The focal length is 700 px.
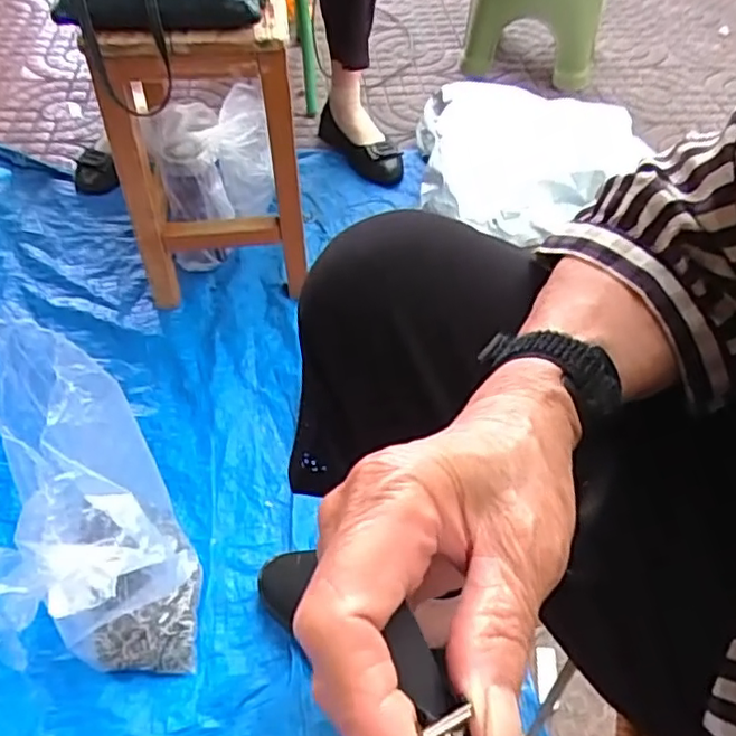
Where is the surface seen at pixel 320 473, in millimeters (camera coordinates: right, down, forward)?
(-38, 85, 565)

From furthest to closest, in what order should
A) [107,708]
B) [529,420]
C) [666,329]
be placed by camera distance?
[107,708] > [666,329] > [529,420]

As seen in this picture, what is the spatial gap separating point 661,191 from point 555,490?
0.567 feet

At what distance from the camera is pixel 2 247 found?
105.9 centimetres

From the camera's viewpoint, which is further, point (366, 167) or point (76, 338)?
point (366, 167)

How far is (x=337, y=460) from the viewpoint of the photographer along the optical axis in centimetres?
42.3

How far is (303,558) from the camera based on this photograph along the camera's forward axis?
0.737m

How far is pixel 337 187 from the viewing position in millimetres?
1191

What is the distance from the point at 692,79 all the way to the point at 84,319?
125.9cm

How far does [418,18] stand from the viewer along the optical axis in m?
1.575

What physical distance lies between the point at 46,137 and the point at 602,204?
121.2 cm

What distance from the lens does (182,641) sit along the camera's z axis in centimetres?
68.0

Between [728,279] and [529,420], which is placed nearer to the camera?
[529,420]

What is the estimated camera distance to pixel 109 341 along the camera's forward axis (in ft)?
3.112

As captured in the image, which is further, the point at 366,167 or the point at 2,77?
the point at 2,77

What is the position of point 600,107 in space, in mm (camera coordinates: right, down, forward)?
(418, -468, 1257)

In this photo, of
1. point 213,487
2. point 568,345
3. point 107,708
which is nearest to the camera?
point 568,345

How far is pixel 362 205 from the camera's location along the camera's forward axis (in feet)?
3.798

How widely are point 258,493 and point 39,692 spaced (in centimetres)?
28.6

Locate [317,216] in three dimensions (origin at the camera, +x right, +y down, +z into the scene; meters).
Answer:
(-0.083, -0.247, 1.137)

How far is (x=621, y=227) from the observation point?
0.327 meters

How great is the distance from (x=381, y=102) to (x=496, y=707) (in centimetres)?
133.5

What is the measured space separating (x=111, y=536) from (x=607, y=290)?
423mm
